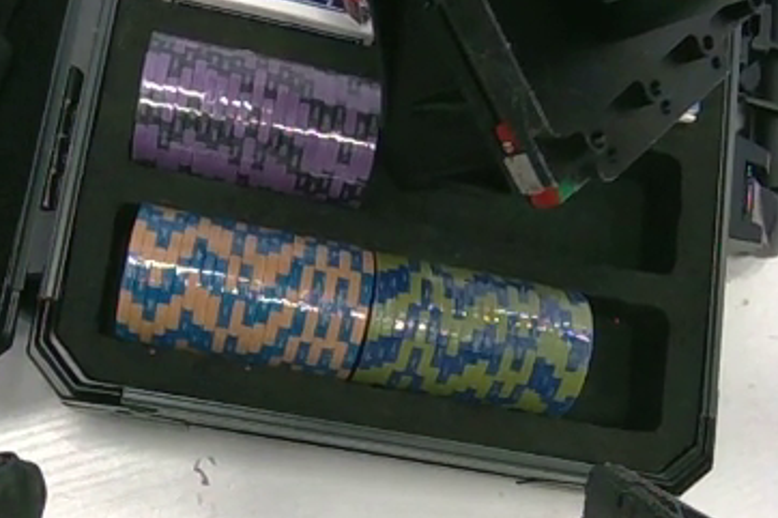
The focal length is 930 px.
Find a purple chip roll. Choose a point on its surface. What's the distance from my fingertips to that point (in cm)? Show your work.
Where the fingertips would meet: pixel (306, 480), depth ≈ 14.9 cm
Purple chip roll: pixel (258, 121), depth ≈ 25.9 cm
Ahead = object depth − fingertip depth = 25.9 − 14.9 = 11.0 cm
Right of the fingertips ≈ -1.7 cm
Down from the fingertips ≈ -8.7 cm
Straight-line distance = √(ahead² + right² + down²) = √(11.0² + (-1.7)² + (-8.7)²) = 14.1 cm
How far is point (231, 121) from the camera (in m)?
0.258
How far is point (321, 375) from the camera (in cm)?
26.6
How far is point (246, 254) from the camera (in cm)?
25.4
